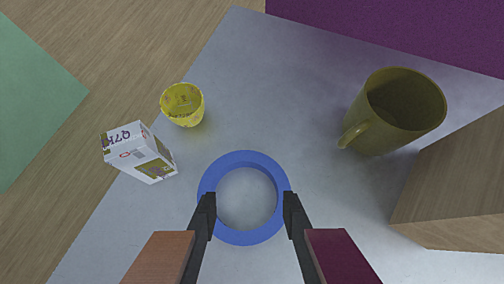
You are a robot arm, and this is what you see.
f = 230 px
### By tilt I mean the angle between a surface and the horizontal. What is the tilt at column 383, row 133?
89°.

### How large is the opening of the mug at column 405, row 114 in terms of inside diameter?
3.1 in.

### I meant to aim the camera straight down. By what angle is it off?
23°.

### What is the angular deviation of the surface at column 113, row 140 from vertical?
90°.

